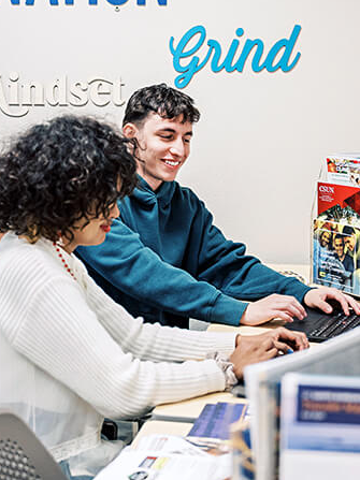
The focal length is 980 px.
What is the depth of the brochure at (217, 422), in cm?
167.0
